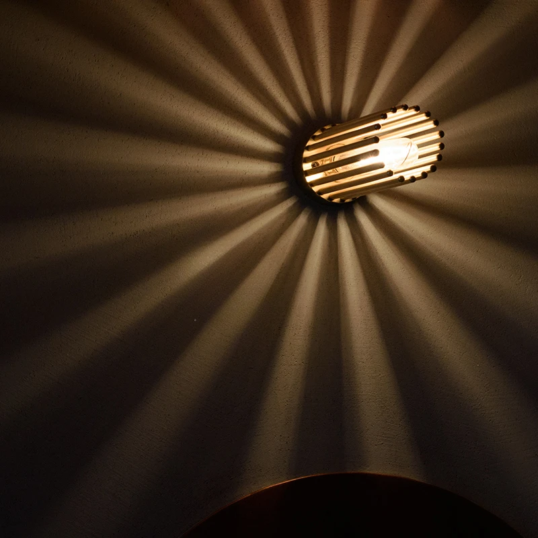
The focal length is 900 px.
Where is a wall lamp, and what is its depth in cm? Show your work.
Location: (370, 155)
Endpoints: (298, 177), (442, 132)
Size in pixels = √((442 - 298)² + (177 - 132)²) = 151 px
Actual size ≈ 16.0 cm
Distance from the camera = focal length × actual size / size in pixels = 900 × 16.0 / 151 = 95.4 cm
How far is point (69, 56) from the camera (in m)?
0.96
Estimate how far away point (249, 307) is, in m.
1.03
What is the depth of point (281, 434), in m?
1.02
